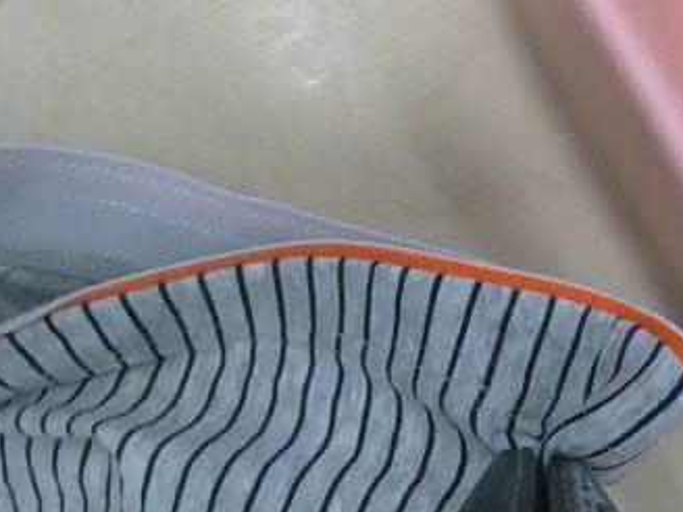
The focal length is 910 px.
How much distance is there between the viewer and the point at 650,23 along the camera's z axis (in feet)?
0.746

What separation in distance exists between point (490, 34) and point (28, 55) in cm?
11.3

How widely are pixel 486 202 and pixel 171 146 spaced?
3.10 inches

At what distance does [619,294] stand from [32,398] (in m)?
0.140

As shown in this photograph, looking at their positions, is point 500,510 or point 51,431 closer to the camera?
point 500,510

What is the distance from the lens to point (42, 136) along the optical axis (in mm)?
240

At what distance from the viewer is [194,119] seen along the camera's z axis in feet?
0.779

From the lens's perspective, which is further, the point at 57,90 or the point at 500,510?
the point at 57,90

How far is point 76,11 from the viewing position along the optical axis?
24.0cm

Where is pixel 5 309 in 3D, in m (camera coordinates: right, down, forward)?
(-0.074, 0.012, 0.227)

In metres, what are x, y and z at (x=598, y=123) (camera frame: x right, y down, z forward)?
(0.066, -0.034, 0.225)

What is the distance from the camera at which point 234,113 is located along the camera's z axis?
23.7 centimetres

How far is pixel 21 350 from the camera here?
20.5cm

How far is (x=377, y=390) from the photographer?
18.8 centimetres

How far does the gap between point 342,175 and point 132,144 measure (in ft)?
0.168

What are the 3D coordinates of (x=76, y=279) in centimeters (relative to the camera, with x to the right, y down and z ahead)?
(-5.7, 0.5, 22.2)

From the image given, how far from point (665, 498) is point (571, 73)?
0.374ft

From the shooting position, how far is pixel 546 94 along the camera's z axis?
0.756ft

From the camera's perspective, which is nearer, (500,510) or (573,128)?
(500,510)

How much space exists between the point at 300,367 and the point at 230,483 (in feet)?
0.108

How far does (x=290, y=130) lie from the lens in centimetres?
23.6
